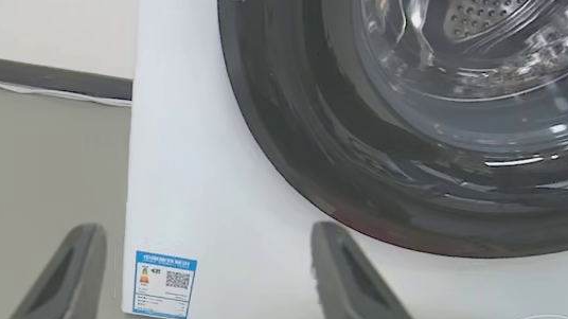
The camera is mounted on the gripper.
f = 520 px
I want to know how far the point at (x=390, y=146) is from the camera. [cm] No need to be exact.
45 cm
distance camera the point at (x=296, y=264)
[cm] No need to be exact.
56 cm
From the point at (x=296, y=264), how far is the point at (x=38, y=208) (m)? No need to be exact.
0.43 m
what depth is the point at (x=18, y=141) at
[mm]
844 mm
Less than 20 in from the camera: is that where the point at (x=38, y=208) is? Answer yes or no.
no
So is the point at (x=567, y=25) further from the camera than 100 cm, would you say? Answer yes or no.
no
